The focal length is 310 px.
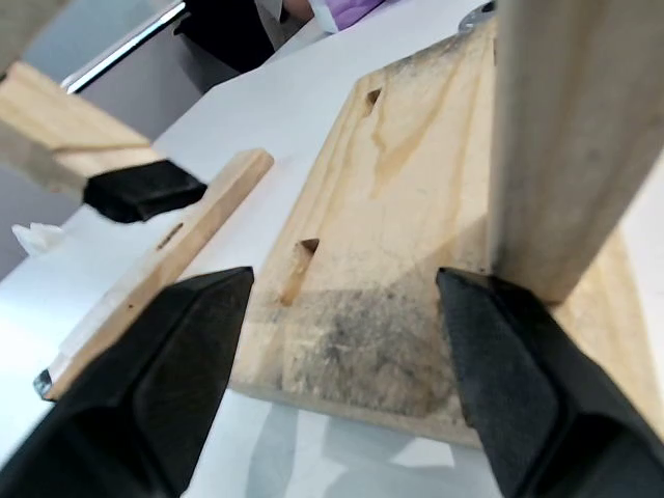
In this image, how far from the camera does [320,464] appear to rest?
11.0 centimetres

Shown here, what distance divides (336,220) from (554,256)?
3.66 inches

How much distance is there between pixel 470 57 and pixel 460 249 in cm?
13.3

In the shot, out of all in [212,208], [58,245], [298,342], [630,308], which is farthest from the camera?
[58,245]

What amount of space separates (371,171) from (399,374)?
103 millimetres

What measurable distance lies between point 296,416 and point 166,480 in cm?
7.0

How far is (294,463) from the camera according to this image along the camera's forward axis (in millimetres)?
114

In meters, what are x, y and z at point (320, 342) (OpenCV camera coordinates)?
(-0.006, 0.027, 0.109)

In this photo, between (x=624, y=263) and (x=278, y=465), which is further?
(x=278, y=465)

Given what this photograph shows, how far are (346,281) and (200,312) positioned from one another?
0.196 feet

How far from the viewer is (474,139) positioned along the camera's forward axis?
0.13 metres

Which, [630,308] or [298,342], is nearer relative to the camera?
[630,308]

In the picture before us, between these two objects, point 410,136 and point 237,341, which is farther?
point 410,136

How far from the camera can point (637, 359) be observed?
0.251 feet

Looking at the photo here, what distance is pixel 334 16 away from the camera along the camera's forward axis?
50.1 centimetres

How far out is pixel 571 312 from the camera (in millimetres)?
82

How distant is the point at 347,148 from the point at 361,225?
0.238ft

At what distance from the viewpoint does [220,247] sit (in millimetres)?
244

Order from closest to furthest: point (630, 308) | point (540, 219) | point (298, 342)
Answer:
point (540, 219), point (630, 308), point (298, 342)

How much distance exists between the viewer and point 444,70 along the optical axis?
180mm

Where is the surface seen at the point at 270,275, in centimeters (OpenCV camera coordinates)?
(-3.1, 0.5, 14.6)

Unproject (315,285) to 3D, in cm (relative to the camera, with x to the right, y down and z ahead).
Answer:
(-0.8, 0.8, 12.5)

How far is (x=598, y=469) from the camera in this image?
0.05 meters
